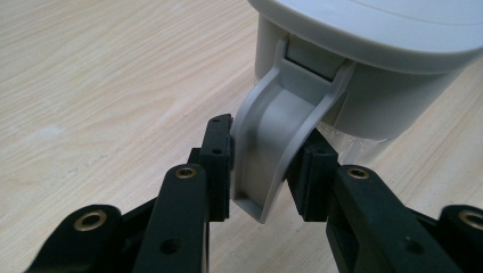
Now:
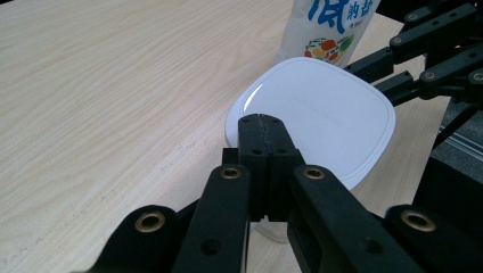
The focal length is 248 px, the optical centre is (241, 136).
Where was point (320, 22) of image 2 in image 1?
out of view
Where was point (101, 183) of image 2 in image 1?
[183, 102]
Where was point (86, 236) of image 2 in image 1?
[166, 153]
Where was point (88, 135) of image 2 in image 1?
[168, 54]
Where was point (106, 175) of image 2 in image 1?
[187, 95]
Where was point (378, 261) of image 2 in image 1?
on the gripper
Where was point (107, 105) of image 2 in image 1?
[188, 27]
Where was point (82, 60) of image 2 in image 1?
out of view
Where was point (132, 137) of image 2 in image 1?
[216, 59]
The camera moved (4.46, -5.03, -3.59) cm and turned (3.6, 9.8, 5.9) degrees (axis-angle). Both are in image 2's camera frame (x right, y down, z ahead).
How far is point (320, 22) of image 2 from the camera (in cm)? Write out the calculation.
In image 1: out of view, so can't triangulate
Estimated depth: about 22.3 cm
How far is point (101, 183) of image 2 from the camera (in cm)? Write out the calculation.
In image 1: (183, 102)
Lens distortion: small
With the camera's turn undone = (183, 102) rotated by (-3.6, -9.8, -5.9) degrees = (134, 125)
Parallax in y = 125 - 183 = -58 px
Pixels from centre = 125 - 136 = -11 px
Depth = (focal length * move down - pixels from centre * move ahead) / parallax = (248 * (-5.03) - (-11) * (-3.59)) / (-58) = (-1247.44 - 39.49) / (-58) = -1286.93 / (-58) = 22.2 cm
